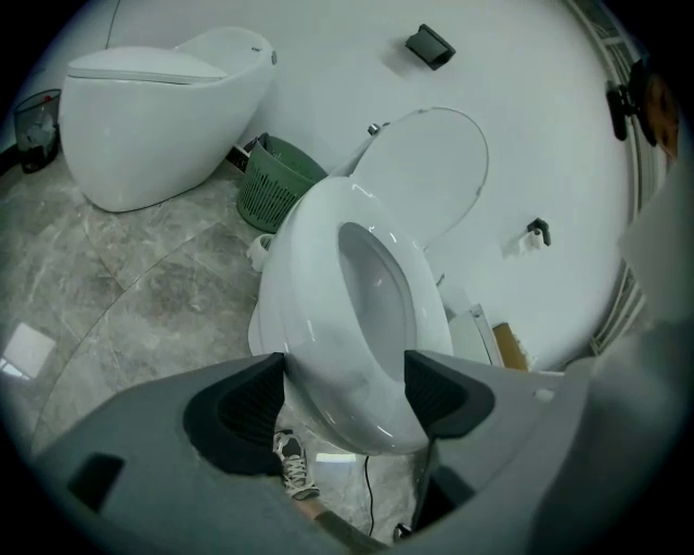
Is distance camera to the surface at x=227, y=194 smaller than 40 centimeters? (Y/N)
N
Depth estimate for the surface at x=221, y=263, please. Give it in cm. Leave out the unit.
46.7
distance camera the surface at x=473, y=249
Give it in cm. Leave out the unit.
85.0
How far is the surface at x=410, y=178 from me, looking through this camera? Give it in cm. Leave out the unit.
39.9
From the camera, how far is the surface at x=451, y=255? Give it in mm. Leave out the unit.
902
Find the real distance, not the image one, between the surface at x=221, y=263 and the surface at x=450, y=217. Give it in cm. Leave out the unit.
75.5
